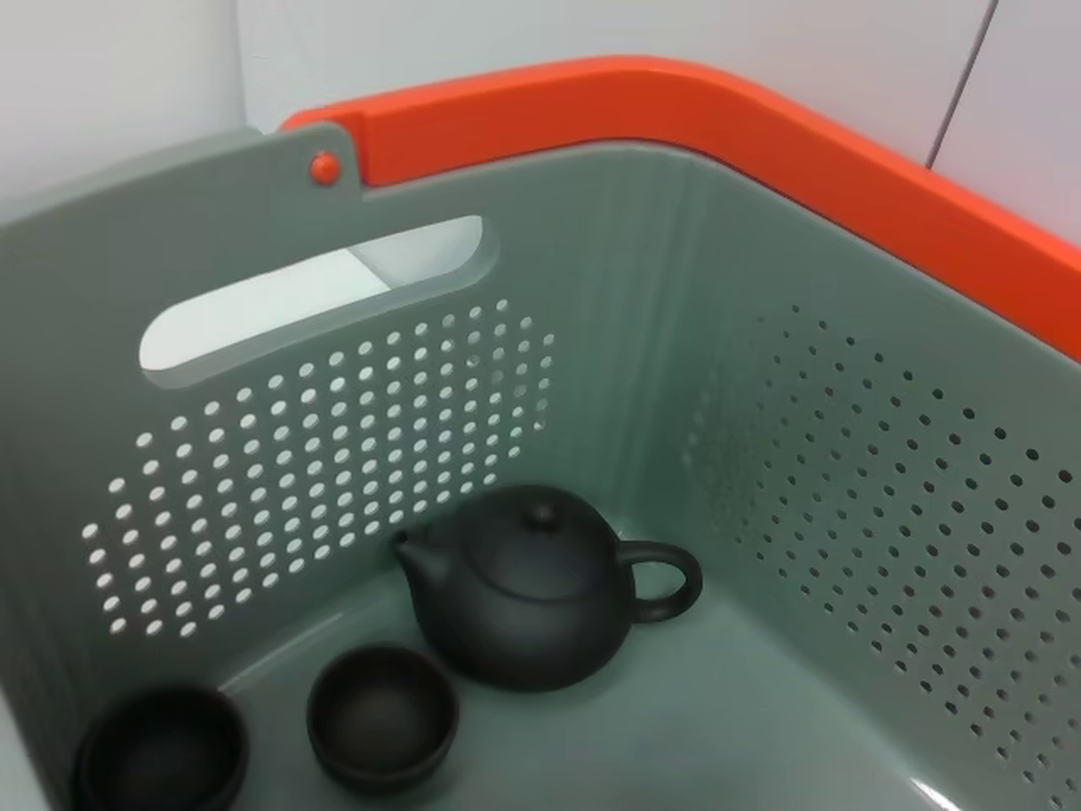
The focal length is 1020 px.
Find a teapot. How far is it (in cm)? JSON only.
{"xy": [519, 578], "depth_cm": 34.2}
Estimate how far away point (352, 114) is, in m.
0.273
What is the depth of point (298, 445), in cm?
32.3
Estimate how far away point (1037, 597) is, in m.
0.307
